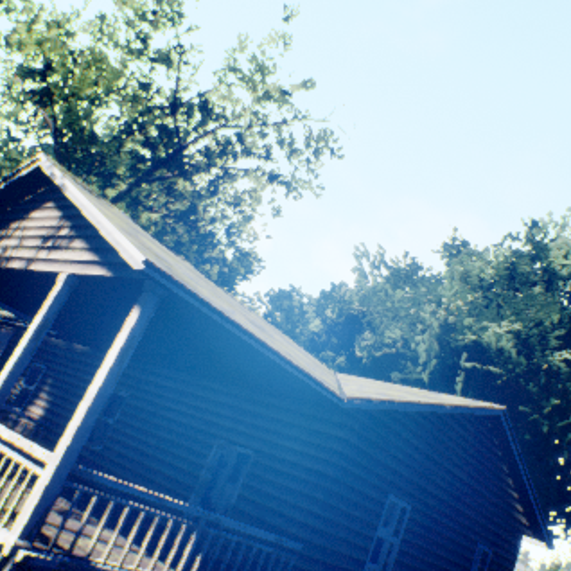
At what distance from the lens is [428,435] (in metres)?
12.8

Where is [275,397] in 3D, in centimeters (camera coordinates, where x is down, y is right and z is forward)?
(240, -16, 1227)

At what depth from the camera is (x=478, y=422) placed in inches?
574

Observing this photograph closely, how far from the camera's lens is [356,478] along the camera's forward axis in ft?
36.0

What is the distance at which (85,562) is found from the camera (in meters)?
7.19

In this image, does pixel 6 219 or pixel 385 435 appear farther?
pixel 6 219

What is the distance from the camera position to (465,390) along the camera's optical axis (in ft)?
112

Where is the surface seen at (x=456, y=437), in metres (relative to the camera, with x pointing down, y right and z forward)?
(3.73, 4.24, 13.79)

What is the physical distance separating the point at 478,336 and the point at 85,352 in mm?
22011

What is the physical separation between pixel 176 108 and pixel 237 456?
16240mm

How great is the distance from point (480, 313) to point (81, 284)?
109ft

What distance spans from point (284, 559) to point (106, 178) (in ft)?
173

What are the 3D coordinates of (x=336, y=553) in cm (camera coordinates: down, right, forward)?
(502, 99, 1068)

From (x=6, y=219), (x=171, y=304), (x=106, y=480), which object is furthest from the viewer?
(x=6, y=219)

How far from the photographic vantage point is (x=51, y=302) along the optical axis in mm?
9287

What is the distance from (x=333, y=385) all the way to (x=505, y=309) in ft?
96.0

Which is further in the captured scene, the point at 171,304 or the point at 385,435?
the point at 385,435

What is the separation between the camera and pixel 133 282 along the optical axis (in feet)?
27.2

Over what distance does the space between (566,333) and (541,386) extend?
796 cm

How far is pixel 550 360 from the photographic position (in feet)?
117

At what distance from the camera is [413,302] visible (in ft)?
110

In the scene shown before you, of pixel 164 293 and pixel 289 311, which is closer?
pixel 164 293

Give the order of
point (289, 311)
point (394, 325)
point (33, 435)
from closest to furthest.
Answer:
point (33, 435) → point (394, 325) → point (289, 311)
